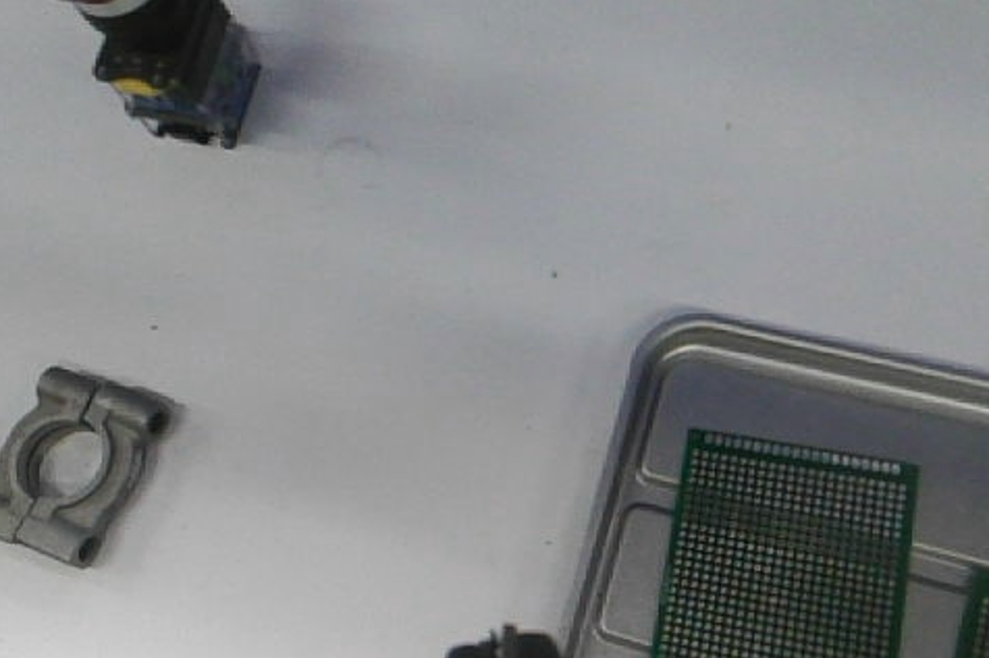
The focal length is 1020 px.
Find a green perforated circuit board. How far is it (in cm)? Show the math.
Pixel: (784, 592)
Opposite edges: (666, 580), (901, 620)
Size in pixels = sqrt((901 - 666)^2 + (620 - 580)^2) = 238 px
True size: about 5.9 cm
Depth = focal length * true size / size in pixels = 1020 * 5.9 / 238 = 25.3 cm
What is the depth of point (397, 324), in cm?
30.9
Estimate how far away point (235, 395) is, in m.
0.31
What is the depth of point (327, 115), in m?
0.33
